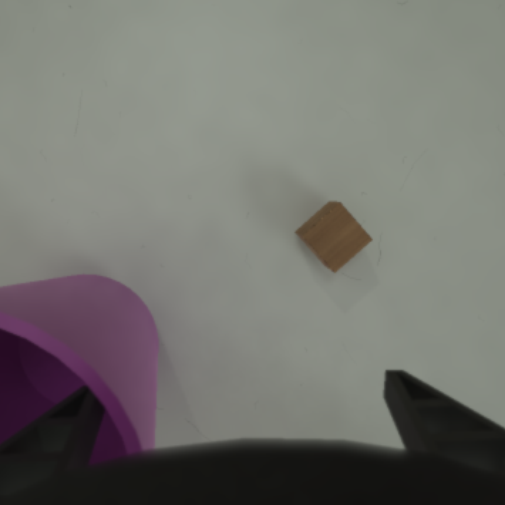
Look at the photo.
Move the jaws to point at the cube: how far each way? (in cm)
3.6 to the right, 0.2 up

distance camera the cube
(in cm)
17.9

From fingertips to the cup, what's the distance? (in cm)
12.3

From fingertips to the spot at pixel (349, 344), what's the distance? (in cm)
11.2

